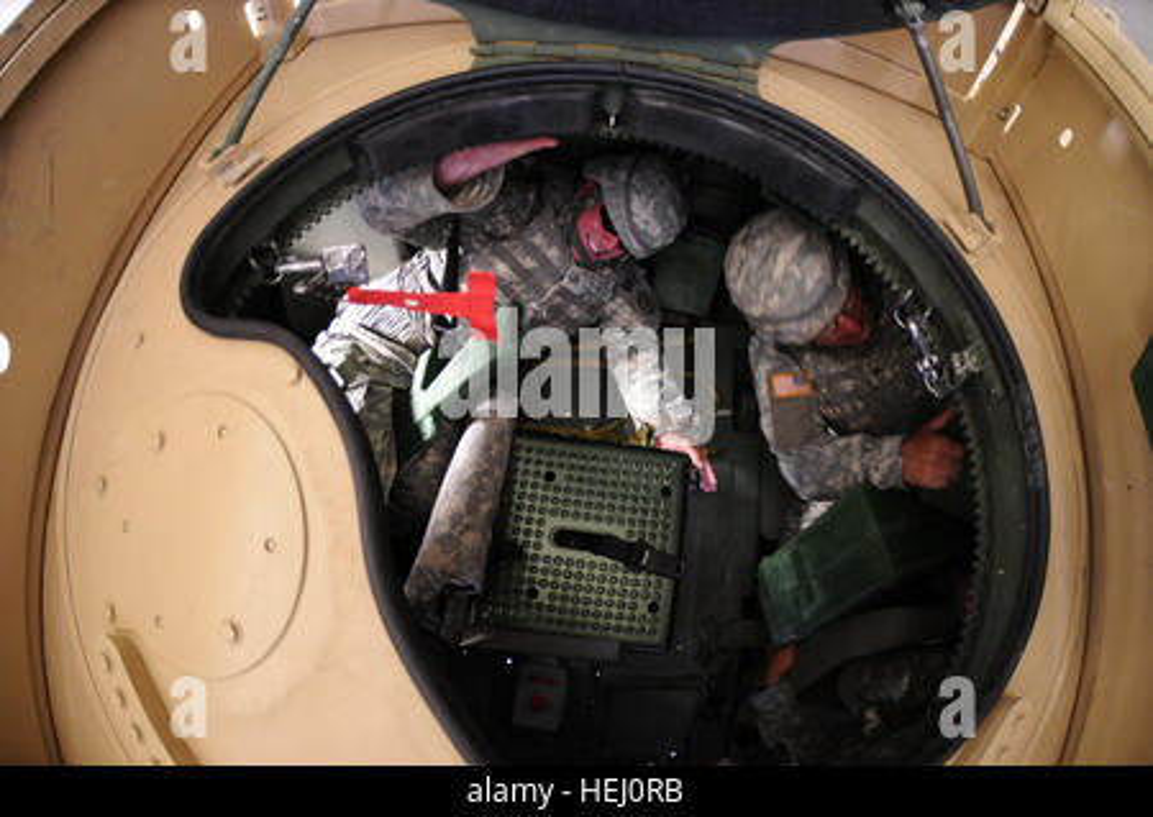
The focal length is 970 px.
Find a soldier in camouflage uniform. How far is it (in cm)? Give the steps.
Pixel: (828, 416)
Opposite edges: (818, 231), (828, 749)
Span in pixels = sqrt((828 - 818)^2 + (749 - 231)^2) = 518 px
Actual span: about 97.7 cm
Distance from the camera = focal length * actual span / span in pixels = 970 * 97.7 / 518 = 183.0 cm
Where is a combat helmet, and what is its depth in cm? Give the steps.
Pixel: (785, 277)
Opposite edges: (749, 221), (818, 334)
Span in pixels = sqrt((818 - 749)^2 + (334 - 221)^2) = 132 px
Actual span: about 23.6 cm
Distance from the camera = focal length * actual span / span in pixels = 970 * 23.6 / 132 = 173.4 cm
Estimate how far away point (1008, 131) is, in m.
1.449
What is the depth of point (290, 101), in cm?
152.5
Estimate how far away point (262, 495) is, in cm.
132.4
